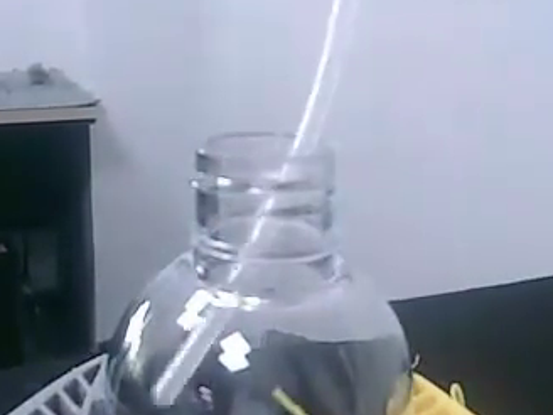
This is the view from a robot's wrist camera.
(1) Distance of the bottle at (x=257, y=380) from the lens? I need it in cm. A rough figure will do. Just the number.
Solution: 10
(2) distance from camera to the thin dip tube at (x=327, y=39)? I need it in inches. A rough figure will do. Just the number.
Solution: 50
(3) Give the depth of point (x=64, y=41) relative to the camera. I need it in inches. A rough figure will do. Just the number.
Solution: 75
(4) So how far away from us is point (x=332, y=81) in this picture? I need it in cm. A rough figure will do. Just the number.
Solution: 128
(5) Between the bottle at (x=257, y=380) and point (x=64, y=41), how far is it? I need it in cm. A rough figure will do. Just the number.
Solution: 192
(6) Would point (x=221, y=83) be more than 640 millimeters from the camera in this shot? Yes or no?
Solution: yes
